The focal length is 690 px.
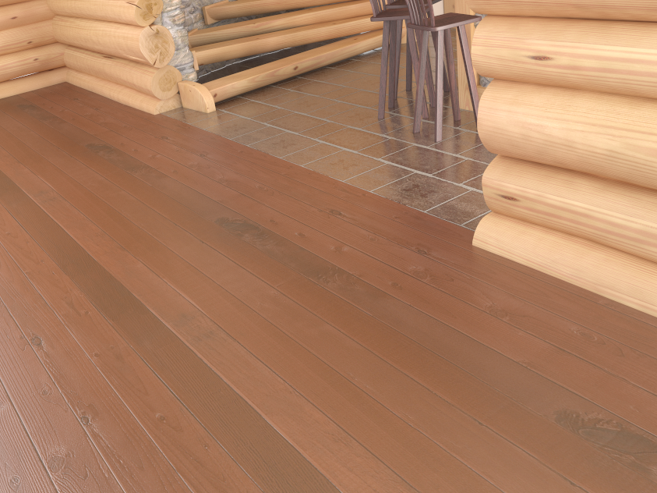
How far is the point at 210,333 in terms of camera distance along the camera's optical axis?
3.35m

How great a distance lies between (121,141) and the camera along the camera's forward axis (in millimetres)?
6483

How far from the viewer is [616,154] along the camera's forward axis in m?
2.95

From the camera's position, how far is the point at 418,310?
10.8ft

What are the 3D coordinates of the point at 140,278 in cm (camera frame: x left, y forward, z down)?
(108, 395, 19)

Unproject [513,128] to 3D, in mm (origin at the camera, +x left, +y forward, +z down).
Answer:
(-891, 3361, -568)

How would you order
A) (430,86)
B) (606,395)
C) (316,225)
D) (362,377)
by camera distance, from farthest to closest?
(430,86) → (316,225) → (362,377) → (606,395)

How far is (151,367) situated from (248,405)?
0.59 m

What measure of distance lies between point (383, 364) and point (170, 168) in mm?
3265

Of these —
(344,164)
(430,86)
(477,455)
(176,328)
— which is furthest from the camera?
(430,86)

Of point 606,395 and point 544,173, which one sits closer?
point 606,395

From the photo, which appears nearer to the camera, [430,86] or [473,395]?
[473,395]

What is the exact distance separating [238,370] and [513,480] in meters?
1.27

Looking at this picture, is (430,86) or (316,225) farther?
(430,86)

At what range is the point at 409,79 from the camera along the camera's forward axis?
21.9 ft

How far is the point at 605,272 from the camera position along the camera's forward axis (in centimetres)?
321

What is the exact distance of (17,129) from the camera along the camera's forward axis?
741 centimetres

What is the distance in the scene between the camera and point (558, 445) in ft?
8.02

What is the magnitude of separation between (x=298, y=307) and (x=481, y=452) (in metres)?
1.28

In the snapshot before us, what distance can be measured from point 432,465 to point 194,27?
7152 mm

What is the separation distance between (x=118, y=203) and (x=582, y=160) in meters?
3.30

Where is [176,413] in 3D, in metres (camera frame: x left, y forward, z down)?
(0.63, 2.84, 0.69)

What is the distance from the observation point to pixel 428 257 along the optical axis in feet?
12.3
